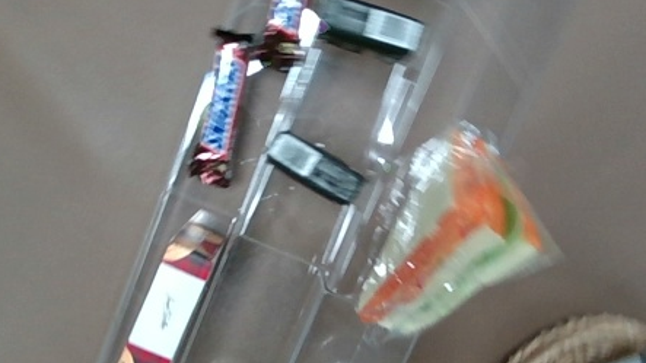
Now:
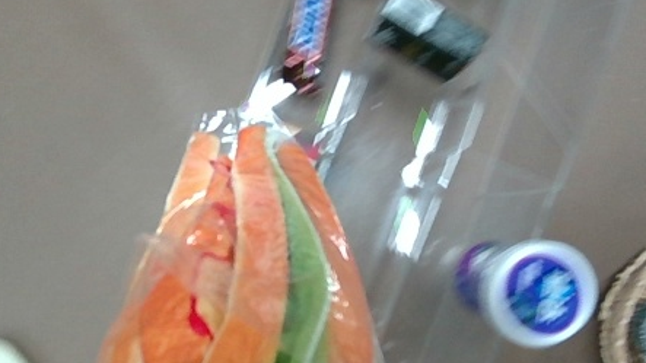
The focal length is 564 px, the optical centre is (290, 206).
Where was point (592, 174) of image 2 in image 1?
hidden
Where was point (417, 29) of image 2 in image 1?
[298, 173]
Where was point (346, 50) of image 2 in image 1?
[261, 135]
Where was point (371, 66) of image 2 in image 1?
hidden
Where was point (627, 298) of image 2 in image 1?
out of view
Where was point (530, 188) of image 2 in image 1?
hidden
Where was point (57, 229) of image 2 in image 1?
out of view
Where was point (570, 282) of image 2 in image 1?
out of view
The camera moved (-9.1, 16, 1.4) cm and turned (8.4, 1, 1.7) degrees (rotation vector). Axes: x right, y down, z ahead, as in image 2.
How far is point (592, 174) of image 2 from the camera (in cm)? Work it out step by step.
In image 1: hidden, so can't triangulate
Estimated depth ≈ 53.1 cm
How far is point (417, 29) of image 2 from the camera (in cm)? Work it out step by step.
In image 1: (298, 173)
Lens distortion: small
Corrected for the turn = (298, 173) rotated by (-8.4, -1, -1.7) degrees = (288, 256)
Parallax in y = 256 - 29 = 227 px
Pixels from centre = 256 - 206 = 50 px
Depth = (focal length · move down - pixels from centre · move ahead) / parallax = (564 · 16 - 50 · 1.4) / 227 = (9024 - 70) / 227 = 8954 / 227 = 39.4 cm
